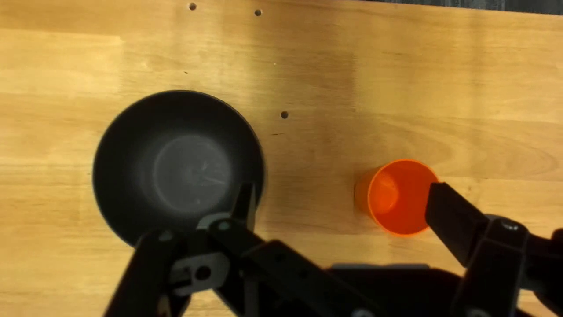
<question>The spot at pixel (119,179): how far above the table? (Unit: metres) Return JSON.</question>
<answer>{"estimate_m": 0.039}</answer>
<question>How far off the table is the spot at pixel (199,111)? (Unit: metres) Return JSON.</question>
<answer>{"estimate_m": 0.037}</answer>
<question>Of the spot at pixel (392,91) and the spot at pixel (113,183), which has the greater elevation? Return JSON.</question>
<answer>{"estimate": "spot at pixel (113,183)"}</answer>
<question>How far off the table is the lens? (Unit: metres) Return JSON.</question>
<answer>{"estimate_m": 0.399}</answer>
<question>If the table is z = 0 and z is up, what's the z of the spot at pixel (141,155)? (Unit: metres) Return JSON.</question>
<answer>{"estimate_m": 0.019}</answer>
